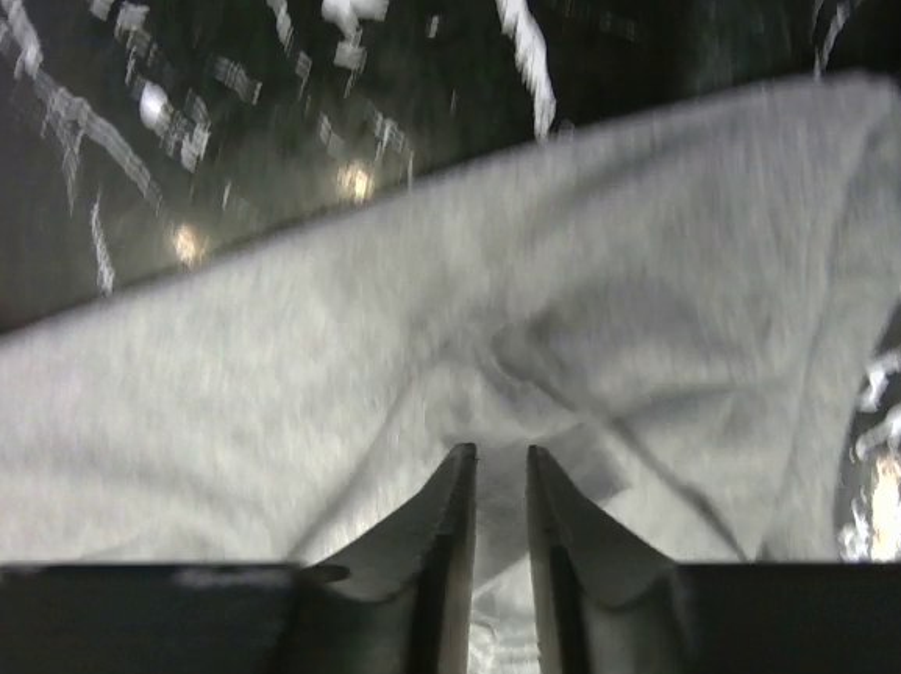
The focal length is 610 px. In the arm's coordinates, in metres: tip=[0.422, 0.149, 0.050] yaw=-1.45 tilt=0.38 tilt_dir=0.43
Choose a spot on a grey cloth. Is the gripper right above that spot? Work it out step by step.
Grey cloth: pixel (313, 389)
Going straight down, the gripper lands at: (513, 393)
Gap right in the image ≈ -0.062 m
Gap up in the image ≈ -0.003 m
Image right, in the arm's axes = (cos(yaw), sin(yaw)) = (cos(-1.45), sin(-1.45)) = (0.121, -0.993)
Image up, in the arm's axes = (-sin(yaw), cos(yaw)) = (0.993, 0.121)
Move = gap right · image right + gap up · image up = -0.062 · (0.121, -0.993) + (-0.003) · (0.993, 0.121) = (-0.010, 0.061) m
New position = tip + move = (0.422, 0.149) + (-0.010, 0.061) = (0.412, 0.210) m
Distance to move = √((-0.010)² + 0.061²) = 0.062 m
Lined up (within 0.02 m)? 0.062 ≥ 0.02, so no
